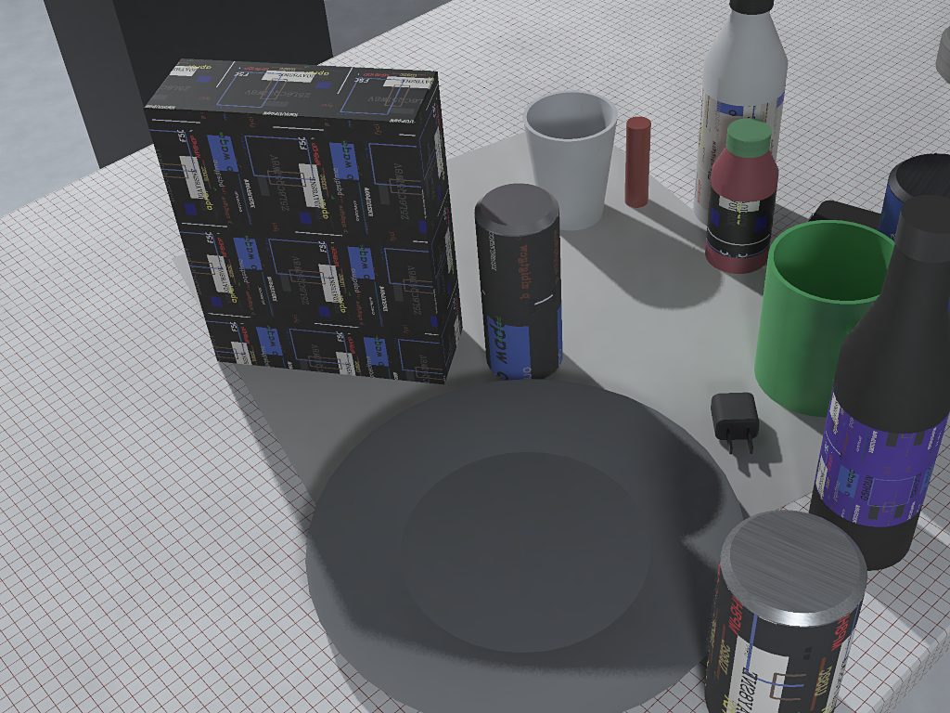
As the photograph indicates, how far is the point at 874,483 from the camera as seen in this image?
0.64m

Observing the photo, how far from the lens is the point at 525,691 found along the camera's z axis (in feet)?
2.07

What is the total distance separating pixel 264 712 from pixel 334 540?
110mm

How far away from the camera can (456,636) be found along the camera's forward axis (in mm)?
668

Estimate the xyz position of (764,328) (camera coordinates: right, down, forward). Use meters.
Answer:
(0.187, -0.018, 0.770)

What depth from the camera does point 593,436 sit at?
0.76 m

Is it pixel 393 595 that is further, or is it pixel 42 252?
pixel 42 252

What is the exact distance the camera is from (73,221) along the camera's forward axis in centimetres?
99.4

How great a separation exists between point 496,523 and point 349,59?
0.60 m

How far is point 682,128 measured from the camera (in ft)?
3.40

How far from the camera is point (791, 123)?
103.0 cm

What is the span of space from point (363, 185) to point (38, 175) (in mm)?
2087

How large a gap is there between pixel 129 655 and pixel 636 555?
0.973 feet

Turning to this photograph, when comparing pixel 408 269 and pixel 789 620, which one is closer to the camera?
pixel 789 620

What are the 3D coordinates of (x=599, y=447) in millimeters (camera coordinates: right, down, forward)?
(79, 57, 760)

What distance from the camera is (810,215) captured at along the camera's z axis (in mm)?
933

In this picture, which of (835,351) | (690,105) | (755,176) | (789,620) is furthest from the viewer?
(690,105)
